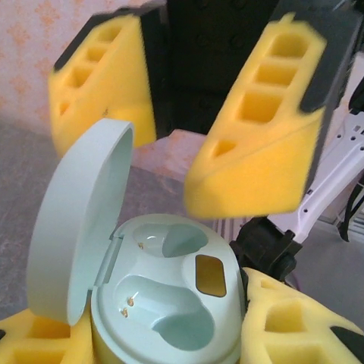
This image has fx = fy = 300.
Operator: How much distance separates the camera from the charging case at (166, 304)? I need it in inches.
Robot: 3.0 inches
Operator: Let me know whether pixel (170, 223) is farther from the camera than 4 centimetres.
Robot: yes
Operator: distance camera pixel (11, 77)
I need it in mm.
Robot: 746 millimetres
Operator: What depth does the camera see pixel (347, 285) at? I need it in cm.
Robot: 61.4 centimetres
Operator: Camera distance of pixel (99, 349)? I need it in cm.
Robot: 6.3 centimetres
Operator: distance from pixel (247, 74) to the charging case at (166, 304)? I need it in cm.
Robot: 6.7 centimetres
